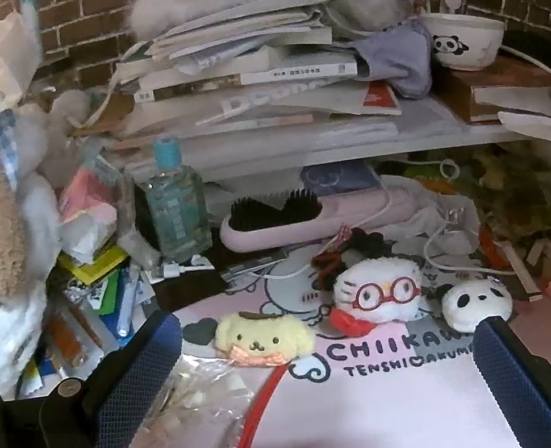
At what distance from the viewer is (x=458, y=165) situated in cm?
40.5

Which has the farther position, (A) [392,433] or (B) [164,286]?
(B) [164,286]

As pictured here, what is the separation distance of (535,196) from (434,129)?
16.7cm

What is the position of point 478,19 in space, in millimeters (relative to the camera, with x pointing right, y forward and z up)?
(241, 322, 255)

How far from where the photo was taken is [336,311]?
0.772 feet

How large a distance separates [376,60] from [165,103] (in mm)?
239

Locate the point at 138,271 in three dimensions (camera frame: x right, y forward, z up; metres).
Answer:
(-0.125, 0.299, -0.043)

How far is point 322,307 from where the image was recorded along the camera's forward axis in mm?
272

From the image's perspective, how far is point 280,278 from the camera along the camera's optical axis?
0.30m

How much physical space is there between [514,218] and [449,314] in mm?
189

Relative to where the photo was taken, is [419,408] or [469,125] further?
[469,125]

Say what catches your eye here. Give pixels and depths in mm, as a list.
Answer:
- pink counter [380,442]: 181 mm

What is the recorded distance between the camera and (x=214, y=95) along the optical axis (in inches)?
13.73

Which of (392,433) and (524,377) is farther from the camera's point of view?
(392,433)

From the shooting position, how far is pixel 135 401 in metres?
0.08

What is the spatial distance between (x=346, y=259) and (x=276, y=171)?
103 millimetres

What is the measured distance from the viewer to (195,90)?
0.36m

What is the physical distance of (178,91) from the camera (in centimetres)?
36.5
